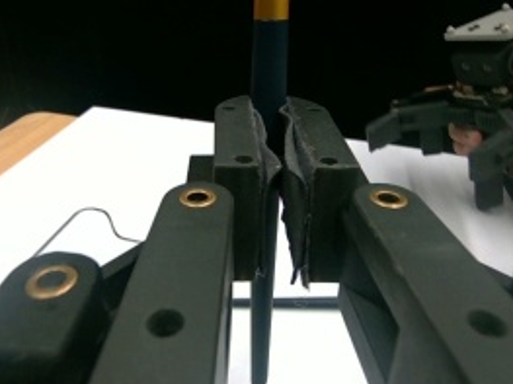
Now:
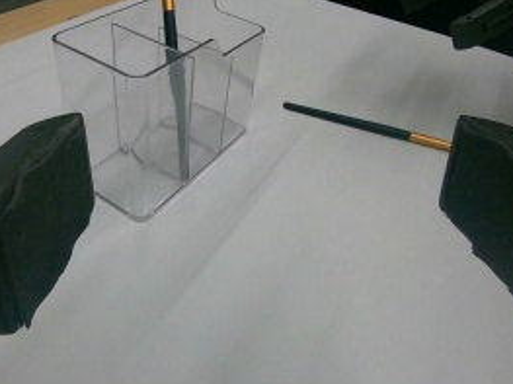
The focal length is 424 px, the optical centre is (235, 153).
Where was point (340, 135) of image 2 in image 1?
[310, 329]
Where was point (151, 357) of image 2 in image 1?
out of view
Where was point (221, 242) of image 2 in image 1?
out of view
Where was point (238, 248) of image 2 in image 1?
out of view
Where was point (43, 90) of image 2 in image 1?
out of view
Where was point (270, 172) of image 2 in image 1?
out of view
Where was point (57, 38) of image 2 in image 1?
out of view
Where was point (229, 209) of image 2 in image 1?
out of view
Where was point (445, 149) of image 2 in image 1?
hidden
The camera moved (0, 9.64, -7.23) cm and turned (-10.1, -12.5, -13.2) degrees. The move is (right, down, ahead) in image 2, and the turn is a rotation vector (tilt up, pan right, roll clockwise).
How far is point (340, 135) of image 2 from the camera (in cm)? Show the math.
Match in image 1: (310, 329)
Lens distortion: small
Corrected for the turn = (310, 329) rotated by (10.1, 12.5, 13.2) degrees = (368, 276)
Disparity in y = 276 - 135 = 141 px
Pixels from centre = 276 - 153 = 123 px
Depth = (focal length · move down - pixels from centre · move ahead) / disparity = (424 · 9.64 - 123 · (-7.23)) / 141 = (4087.36 - (-889.29)) / 141 = 4976.65 / 141 = 35.3 cm
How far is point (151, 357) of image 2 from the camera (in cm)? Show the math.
Match in image 1: out of view, so can't triangulate
Depth ≈ 19.5 cm
